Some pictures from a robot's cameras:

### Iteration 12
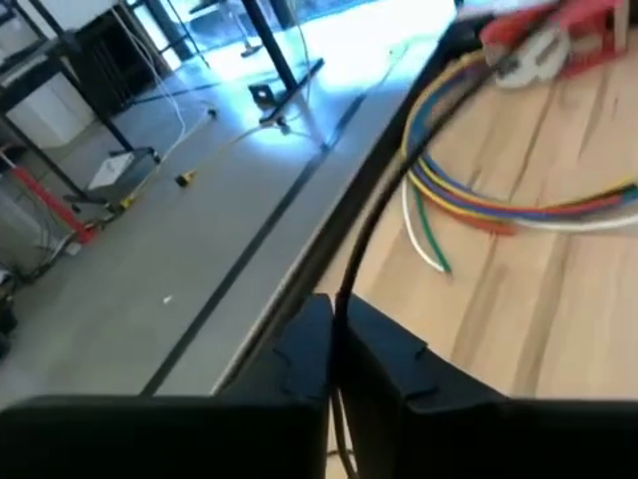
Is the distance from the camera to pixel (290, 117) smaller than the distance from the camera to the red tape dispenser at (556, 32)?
No


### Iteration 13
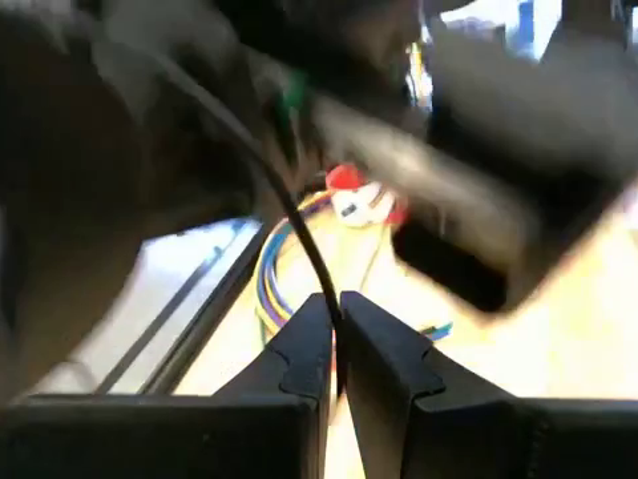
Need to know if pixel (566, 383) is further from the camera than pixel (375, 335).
Yes

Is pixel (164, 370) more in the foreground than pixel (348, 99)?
No

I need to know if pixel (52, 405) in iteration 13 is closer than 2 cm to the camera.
No

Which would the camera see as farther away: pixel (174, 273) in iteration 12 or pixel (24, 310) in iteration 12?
Pixel (24, 310) in iteration 12

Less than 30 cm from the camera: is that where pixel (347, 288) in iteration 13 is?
No

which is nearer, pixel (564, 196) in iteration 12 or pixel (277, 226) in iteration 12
Pixel (564, 196) in iteration 12

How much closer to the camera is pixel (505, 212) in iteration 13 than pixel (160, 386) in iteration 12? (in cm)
150 cm

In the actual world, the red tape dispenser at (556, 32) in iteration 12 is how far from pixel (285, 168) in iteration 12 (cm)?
194 cm

